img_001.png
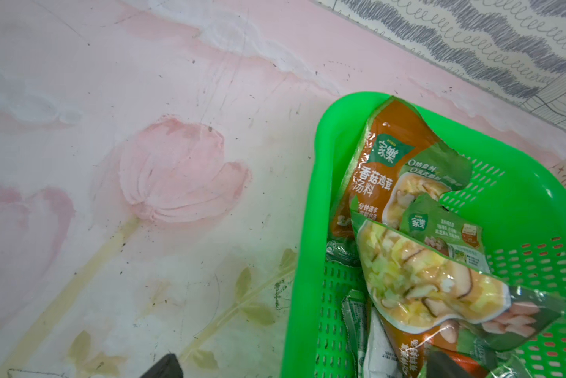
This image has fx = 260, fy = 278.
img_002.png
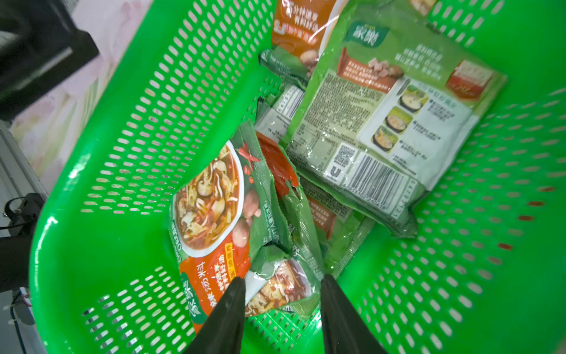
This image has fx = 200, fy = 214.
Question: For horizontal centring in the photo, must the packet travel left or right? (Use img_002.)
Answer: left

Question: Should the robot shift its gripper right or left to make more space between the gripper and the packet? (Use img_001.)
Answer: left

